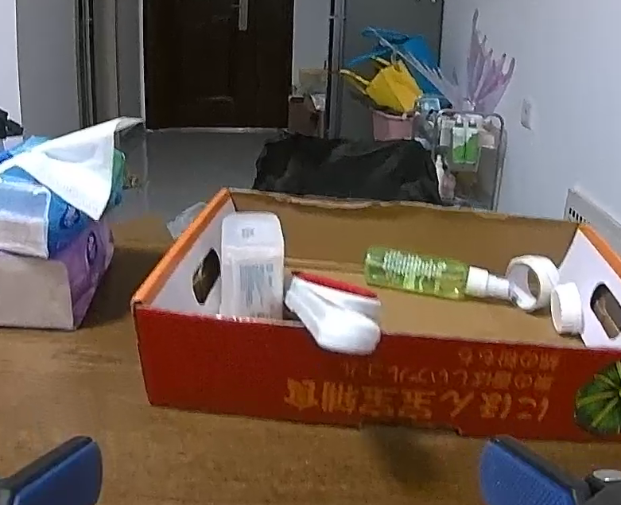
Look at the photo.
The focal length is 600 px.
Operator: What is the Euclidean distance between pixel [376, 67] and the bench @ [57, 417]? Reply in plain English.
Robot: 2.54 meters or so.
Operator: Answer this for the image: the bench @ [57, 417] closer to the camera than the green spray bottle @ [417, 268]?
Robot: yes
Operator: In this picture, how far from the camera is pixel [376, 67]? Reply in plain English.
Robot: The depth is 2.63 meters.
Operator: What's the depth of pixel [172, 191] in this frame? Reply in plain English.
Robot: Roughly 3.14 meters from the viewpoint.
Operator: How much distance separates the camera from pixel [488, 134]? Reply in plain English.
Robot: It's about 1.89 meters away.
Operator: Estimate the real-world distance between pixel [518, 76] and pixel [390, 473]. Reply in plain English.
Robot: My estimate is 1.80 meters.
